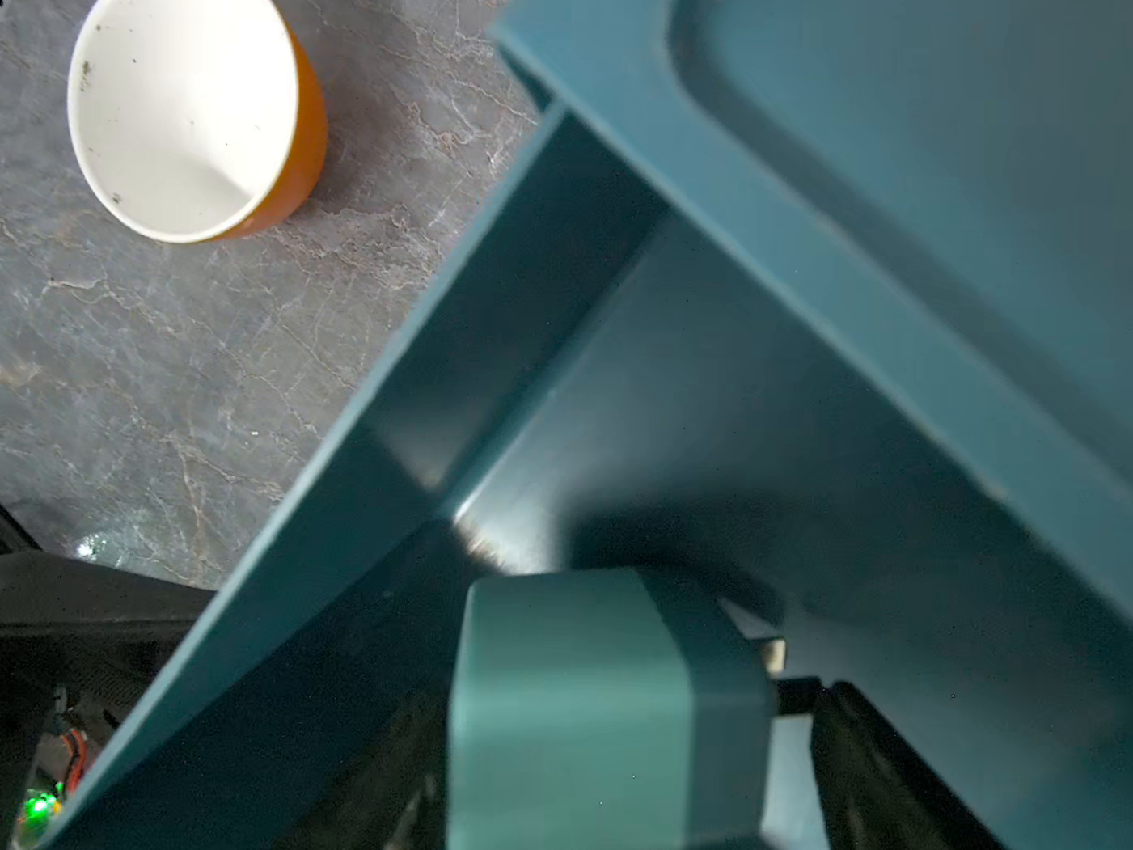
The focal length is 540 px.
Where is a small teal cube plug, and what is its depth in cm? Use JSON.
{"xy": [585, 708], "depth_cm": 7.0}
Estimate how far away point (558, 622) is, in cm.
8.4
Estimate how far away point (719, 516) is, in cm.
11.0
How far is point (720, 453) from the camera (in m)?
0.109
